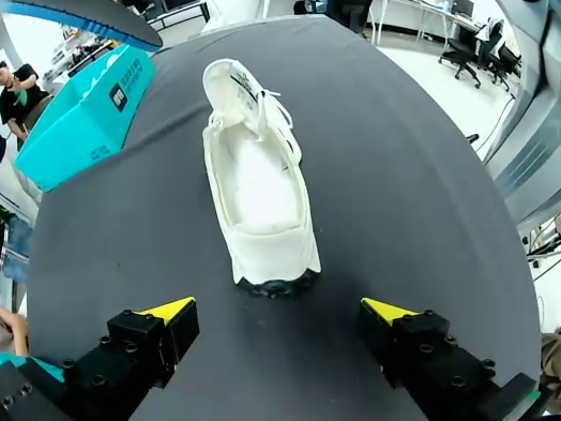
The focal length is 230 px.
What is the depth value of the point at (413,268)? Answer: ~8.8 inches
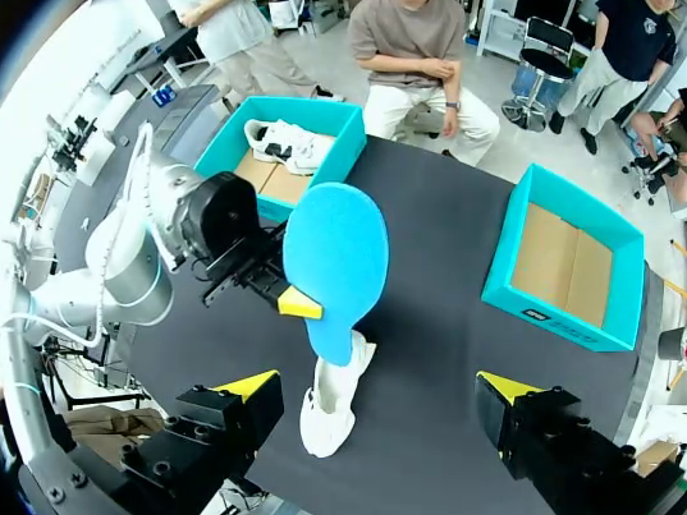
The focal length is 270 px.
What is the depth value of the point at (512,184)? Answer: ~22.7 inches
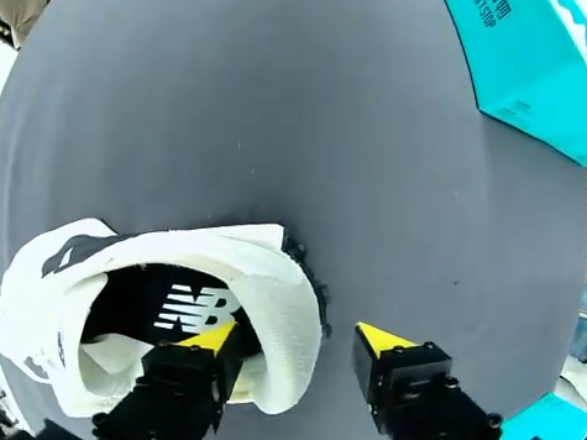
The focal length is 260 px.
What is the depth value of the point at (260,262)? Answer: ~4.0 inches
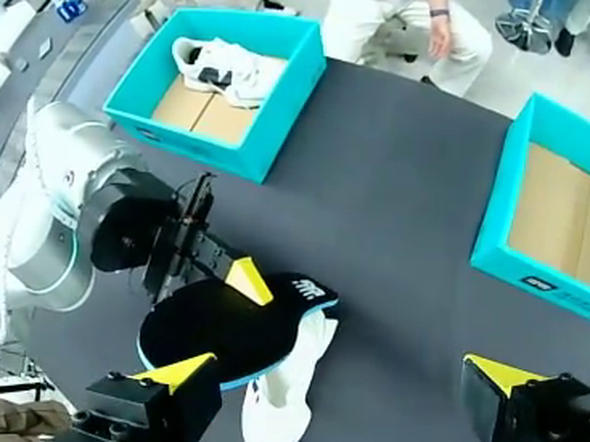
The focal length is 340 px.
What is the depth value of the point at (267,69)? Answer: ~24.7 inches
